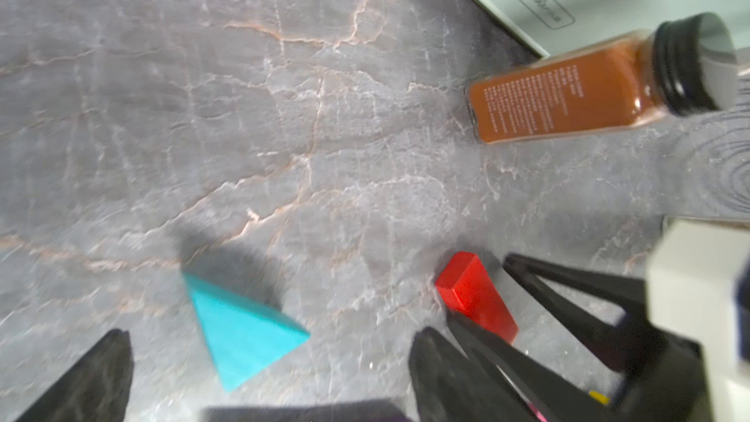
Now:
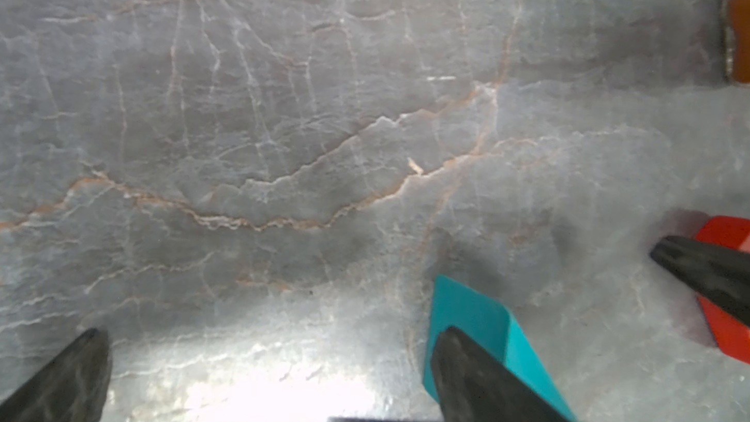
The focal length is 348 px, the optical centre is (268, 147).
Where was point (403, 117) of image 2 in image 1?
[241, 182]
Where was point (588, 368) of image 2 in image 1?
[403, 354]
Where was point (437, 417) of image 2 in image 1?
[284, 402]
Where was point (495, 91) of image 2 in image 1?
[308, 159]
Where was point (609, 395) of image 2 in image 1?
hidden
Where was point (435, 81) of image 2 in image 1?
[263, 156]
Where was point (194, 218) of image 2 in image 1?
[85, 264]
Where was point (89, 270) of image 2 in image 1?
[2, 308]
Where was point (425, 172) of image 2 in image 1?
[260, 218]
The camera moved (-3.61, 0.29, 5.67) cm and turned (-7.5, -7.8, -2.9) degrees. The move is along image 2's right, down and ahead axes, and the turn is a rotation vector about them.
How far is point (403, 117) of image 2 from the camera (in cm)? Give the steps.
In image 1: (241, 182)
Lens distortion: small
Corrected for the turn = (241, 182) rotated by (7.5, 7.8, 2.9) degrees = (288, 136)
Disparity in x = 288 - 403 = -115 px
Pixels from centre = 288 - 268 = 20 px
Depth = (focal length * move right - pixels from centre * move ahead) / disparity = (348 * (-3.61) - 20 * 5.67) / (-115) = (-1256.28 - 113.4) / (-115) = -1369.68 / (-115) = 11.9 cm
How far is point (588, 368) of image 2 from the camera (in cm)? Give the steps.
In image 1: (403, 354)
Lens distortion: small, but non-square pixels can throw off triangulation
Estimated depth ≈ 14.9 cm
